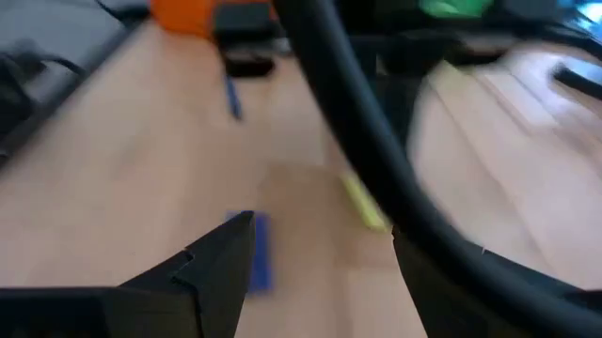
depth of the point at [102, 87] 25.1 cm
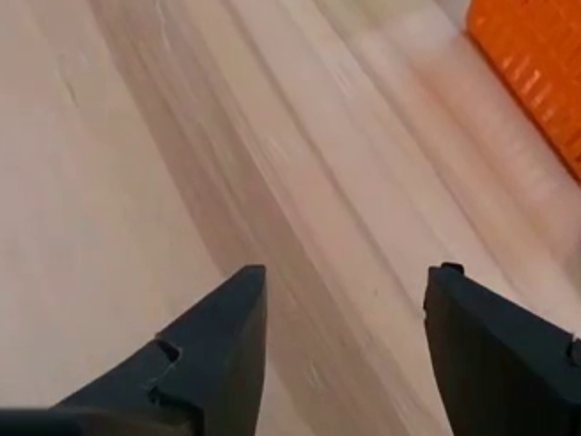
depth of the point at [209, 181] 18.7 cm
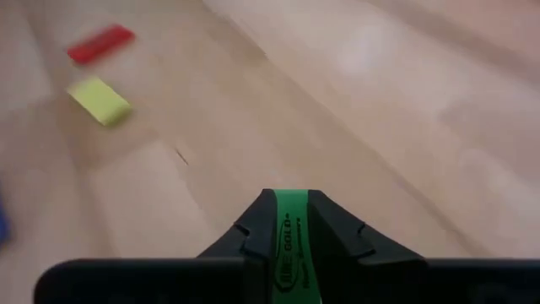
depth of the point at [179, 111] 17.1 cm
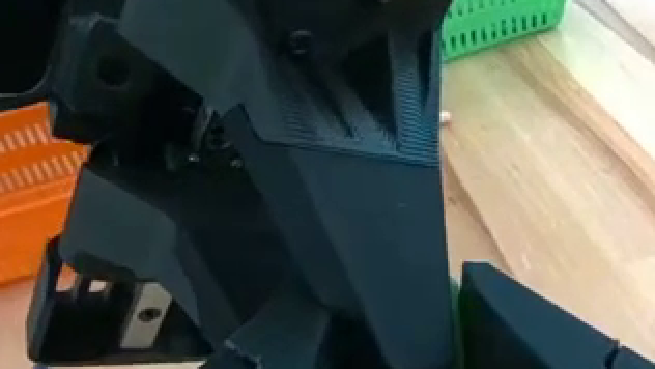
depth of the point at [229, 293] 11.2 cm
